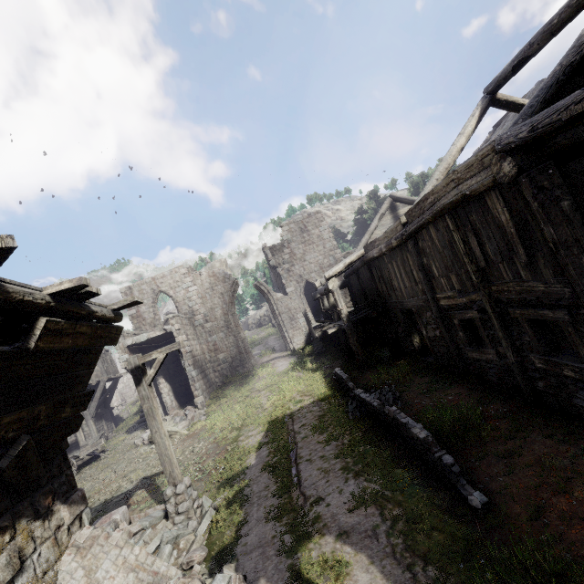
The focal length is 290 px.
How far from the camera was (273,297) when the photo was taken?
84.3 feet

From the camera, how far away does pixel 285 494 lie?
7348 mm

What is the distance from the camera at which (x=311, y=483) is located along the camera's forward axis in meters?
7.34

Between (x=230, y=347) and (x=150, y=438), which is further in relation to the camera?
(x=230, y=347)

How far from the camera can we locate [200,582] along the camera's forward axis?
17.8 ft

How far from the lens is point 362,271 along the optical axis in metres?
16.0

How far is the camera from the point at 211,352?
2441 centimetres

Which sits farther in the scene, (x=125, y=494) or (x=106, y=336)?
(x=125, y=494)

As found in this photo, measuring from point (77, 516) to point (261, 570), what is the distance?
3.86 m

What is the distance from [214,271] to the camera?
25.8 meters

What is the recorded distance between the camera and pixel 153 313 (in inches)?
963

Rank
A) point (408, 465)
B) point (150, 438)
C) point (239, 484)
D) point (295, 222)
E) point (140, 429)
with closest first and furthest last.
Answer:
point (408, 465) < point (239, 484) < point (150, 438) < point (140, 429) < point (295, 222)

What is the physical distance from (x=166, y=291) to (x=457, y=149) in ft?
73.8

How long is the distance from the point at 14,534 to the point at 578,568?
7909mm

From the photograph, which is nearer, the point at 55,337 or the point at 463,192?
the point at 55,337

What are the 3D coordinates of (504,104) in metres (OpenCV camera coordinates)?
(7.75, -6.85, 10.66)

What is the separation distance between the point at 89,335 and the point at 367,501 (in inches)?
253

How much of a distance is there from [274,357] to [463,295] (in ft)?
62.6

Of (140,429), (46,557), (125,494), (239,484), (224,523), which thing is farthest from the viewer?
(140,429)

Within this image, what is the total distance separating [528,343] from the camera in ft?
21.9

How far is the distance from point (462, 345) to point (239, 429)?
31.9 feet

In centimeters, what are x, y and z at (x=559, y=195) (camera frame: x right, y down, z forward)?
(459, -165, 500)

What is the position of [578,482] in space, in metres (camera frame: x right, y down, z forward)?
(4.71, 3.12, 4.79)
